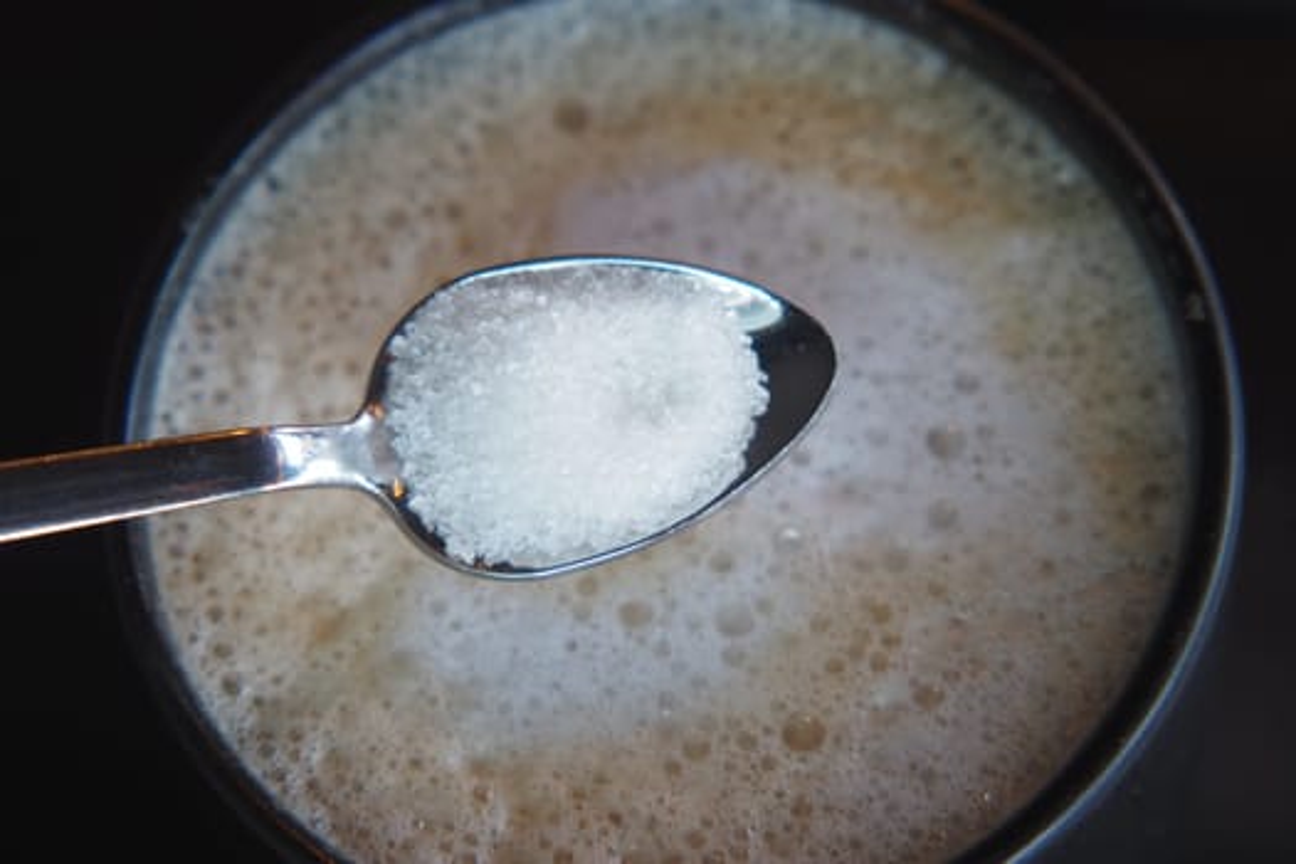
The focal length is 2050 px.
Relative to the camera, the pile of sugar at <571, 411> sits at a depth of 0.20 m.
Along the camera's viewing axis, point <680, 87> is 0.22 m out.
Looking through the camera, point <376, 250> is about 0.22 m away.
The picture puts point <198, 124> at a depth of 0.24 m.
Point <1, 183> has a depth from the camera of 0.24 m.
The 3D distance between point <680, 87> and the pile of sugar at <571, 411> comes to 0.04 m.
